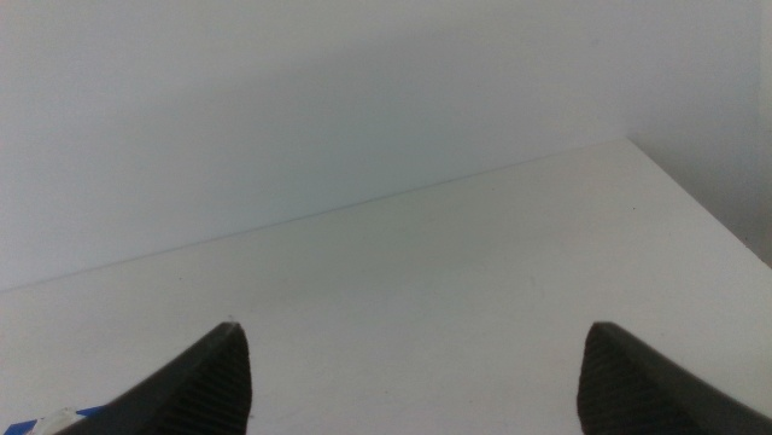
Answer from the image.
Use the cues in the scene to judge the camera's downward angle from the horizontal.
26 degrees
